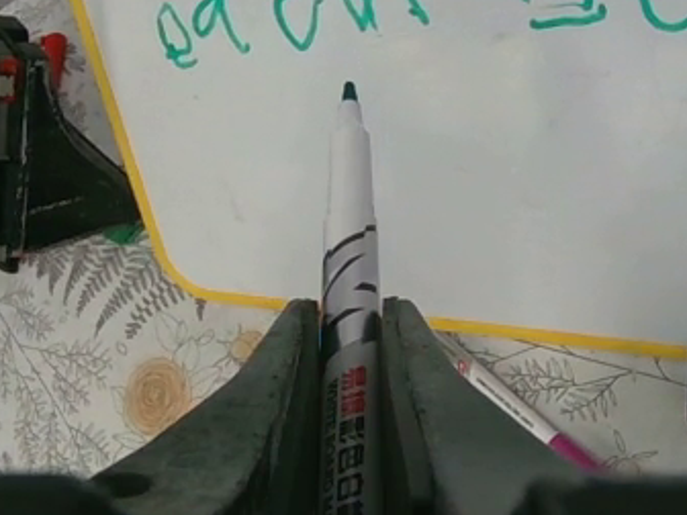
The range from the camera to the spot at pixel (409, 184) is 13 in.
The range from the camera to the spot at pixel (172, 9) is 13 in.
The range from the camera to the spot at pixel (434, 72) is 12 in.
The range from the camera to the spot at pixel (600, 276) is 13 in.
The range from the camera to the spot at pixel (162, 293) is 18 in.
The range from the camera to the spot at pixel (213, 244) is 16 in.
